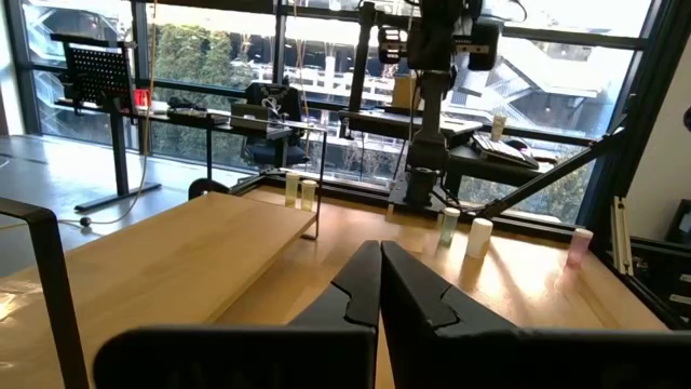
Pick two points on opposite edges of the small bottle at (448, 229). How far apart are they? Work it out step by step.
Real size: about 7.0 cm
Opposite edges: (446, 245), (452, 208)
Size in the image = sqrt((452 - 446)^2 + (245 - 208)^2) = 37 px
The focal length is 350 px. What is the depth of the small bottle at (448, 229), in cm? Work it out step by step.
Distance from the camera = focal length * real size / size in the image = 350 * 7.0 / 37 = 66.2 cm
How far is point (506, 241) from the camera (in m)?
0.720
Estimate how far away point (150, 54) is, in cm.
344.7
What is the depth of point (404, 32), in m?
0.555
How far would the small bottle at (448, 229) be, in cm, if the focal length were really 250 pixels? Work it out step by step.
Distance from the camera = focal length * real size / size in the image = 250 * 7.0 / 37 = 47.3 cm
